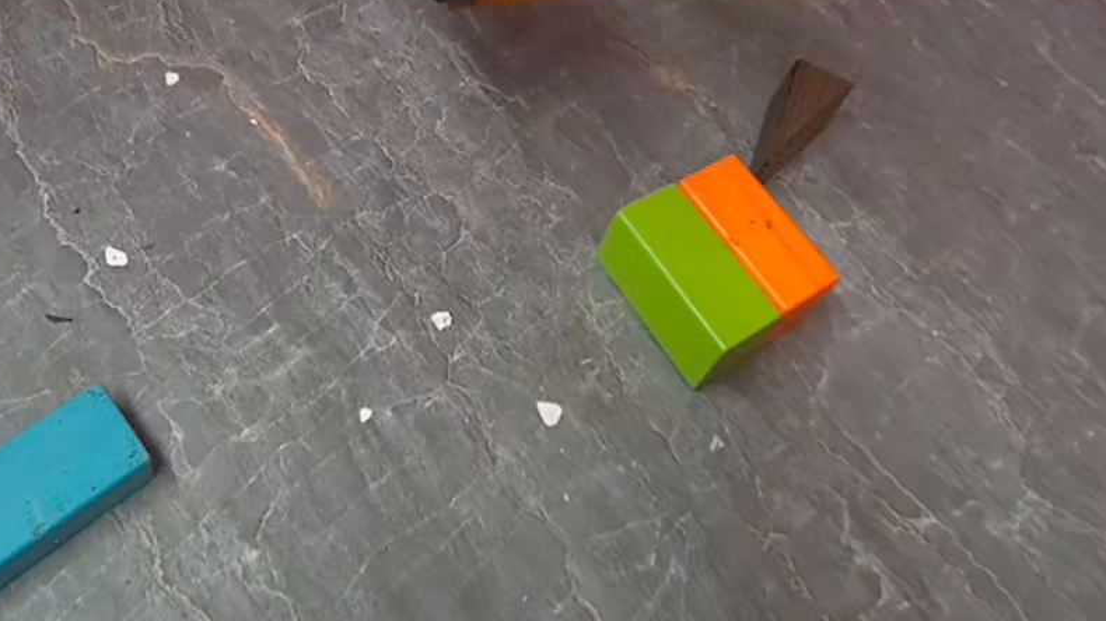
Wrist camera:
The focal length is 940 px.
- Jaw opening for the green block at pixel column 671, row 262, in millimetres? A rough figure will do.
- A gripper closing on the green block at pixel column 671, row 262 needs an opening of about 39 millimetres.
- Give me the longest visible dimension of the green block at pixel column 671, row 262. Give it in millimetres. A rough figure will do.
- From one end to the other, the green block at pixel column 671, row 262 is roughly 61 millimetres.
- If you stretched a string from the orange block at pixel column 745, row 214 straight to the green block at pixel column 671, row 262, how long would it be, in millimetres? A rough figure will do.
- Measured in 3D, the distance from the orange block at pixel column 745, row 214 to the green block at pixel column 671, row 262 is 39 millimetres.
